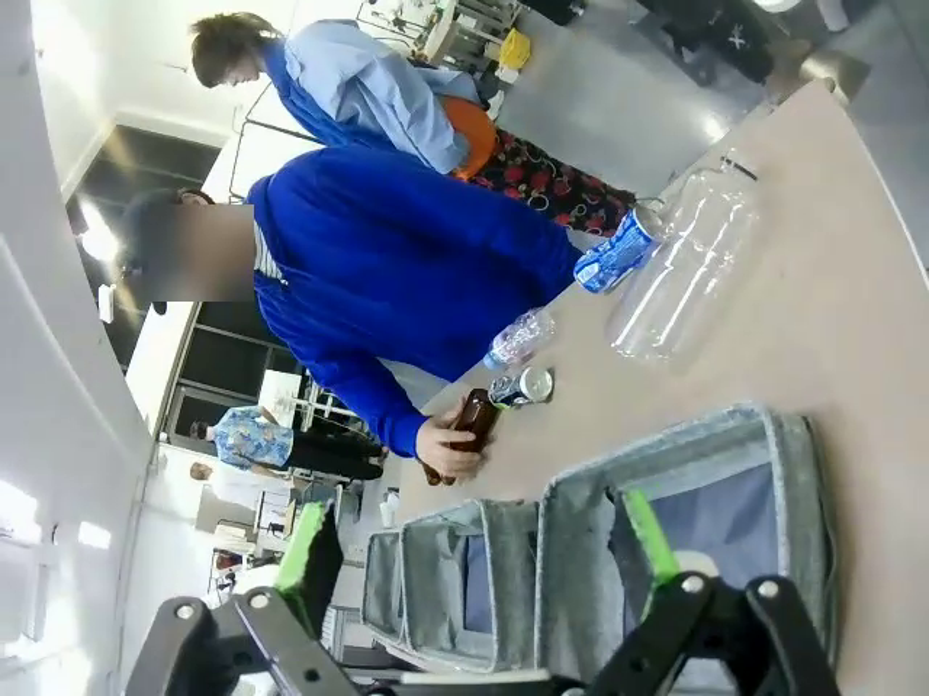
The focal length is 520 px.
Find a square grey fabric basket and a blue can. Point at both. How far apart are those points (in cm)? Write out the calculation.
Square grey fabric basket: pixel (433, 540), depth ≈ 83.1 cm
Blue can: pixel (617, 254), depth ≈ 59.3 cm
Difference in the image plane ≈ 48.3 cm
Depth difference = 83.1 - 59.3 = 23.8 cm
Straight-line distance = sqrt(difference in the image plane^2 + depth difference^2) = sqrt(48.3^2 + 23.8^2) = 53.8 cm
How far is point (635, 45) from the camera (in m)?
2.303
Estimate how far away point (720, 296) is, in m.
0.477
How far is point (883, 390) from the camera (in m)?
0.294
